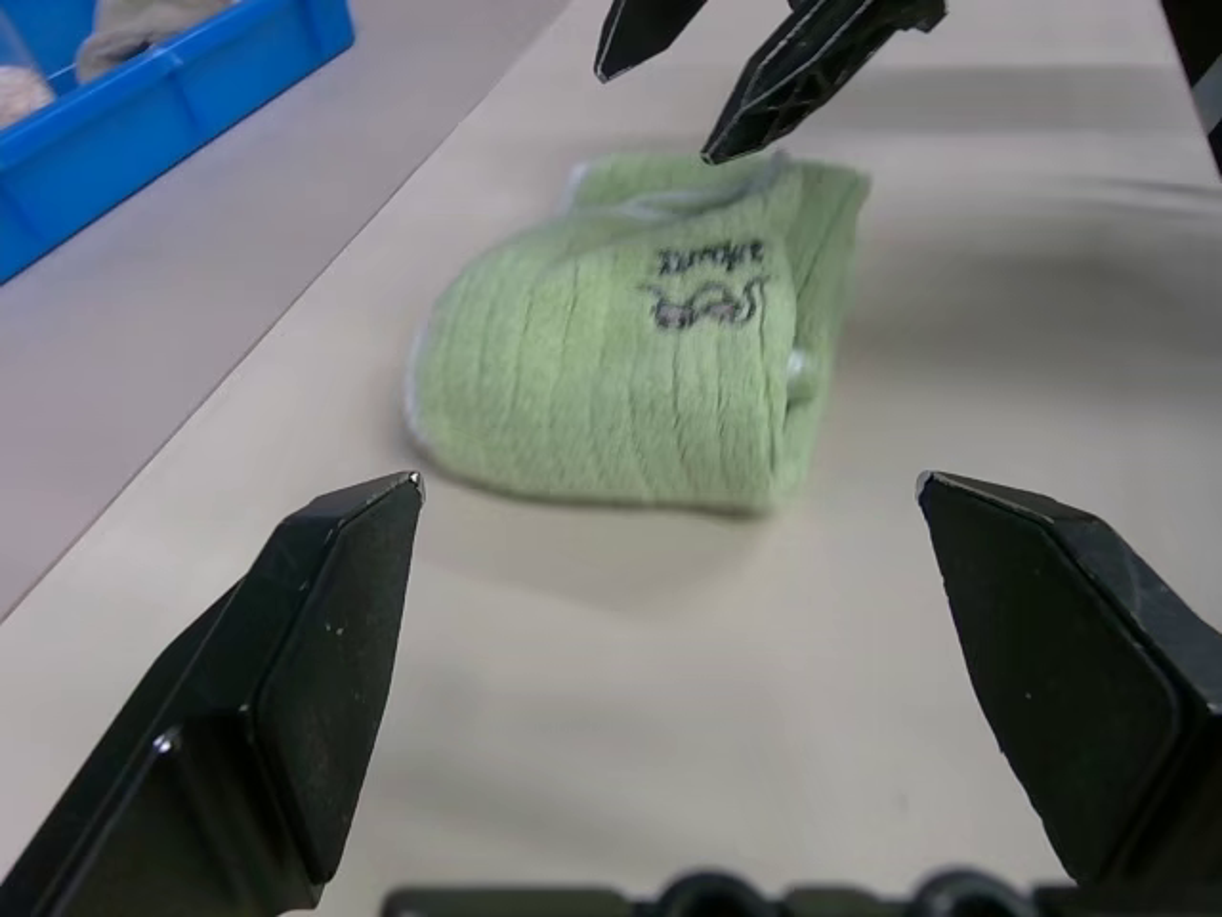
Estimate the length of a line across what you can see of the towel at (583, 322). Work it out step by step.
Real size ≈ 13.2 cm
Opposite edges: (434, 313), (834, 338)
Size in the image = √((834 − 434)² + (338 − 313)²) = 401 px
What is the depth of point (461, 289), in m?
0.247
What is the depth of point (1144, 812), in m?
0.062
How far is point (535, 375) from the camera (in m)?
0.228
